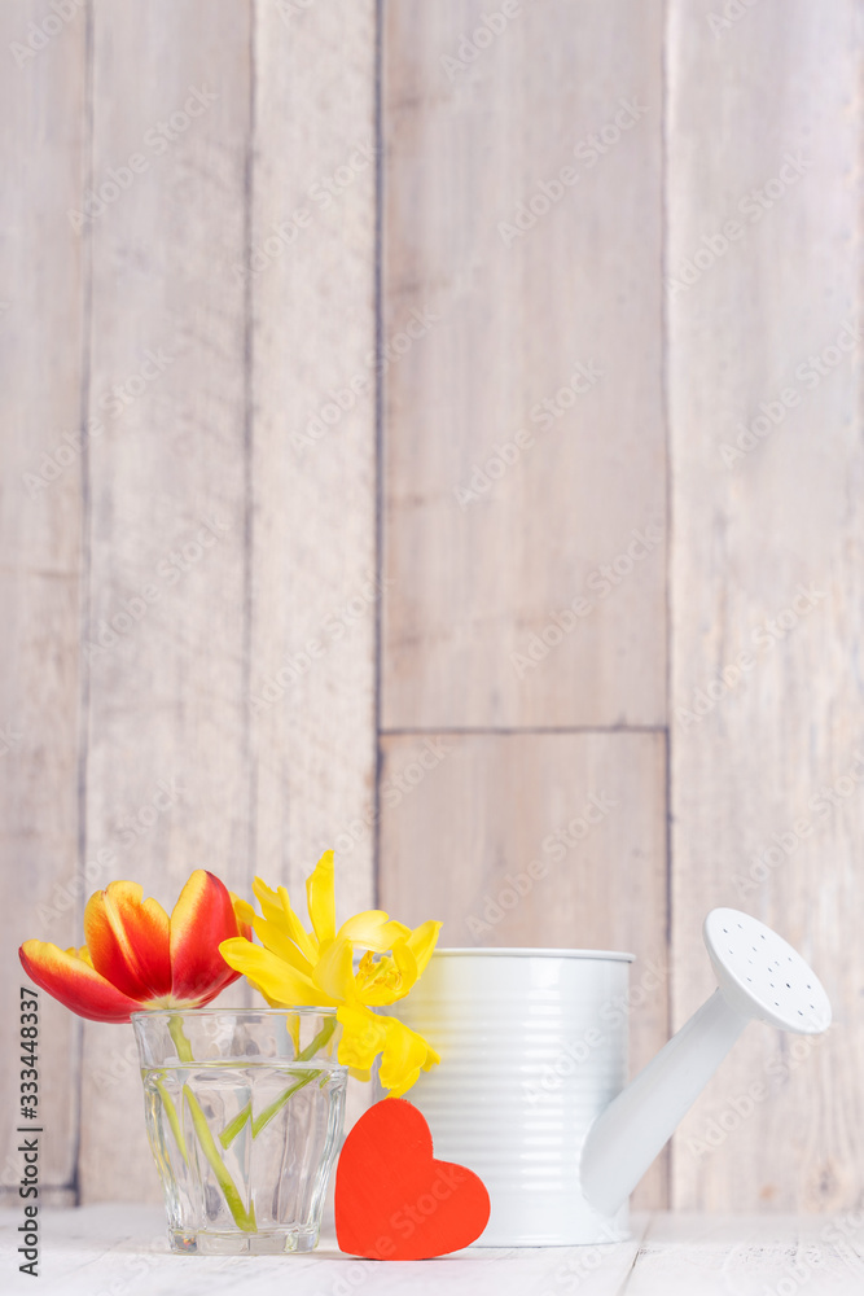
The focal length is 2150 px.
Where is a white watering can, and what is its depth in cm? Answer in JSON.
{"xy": [574, 1068], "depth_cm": 81.5}
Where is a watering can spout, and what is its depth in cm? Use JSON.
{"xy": [701, 1051], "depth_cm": 79.5}
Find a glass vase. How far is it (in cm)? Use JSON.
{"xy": [241, 1122], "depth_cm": 78.1}
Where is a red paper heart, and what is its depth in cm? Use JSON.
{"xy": [403, 1190], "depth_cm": 78.4}
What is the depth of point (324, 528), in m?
1.005
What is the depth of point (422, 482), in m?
1.003
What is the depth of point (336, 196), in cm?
102.1
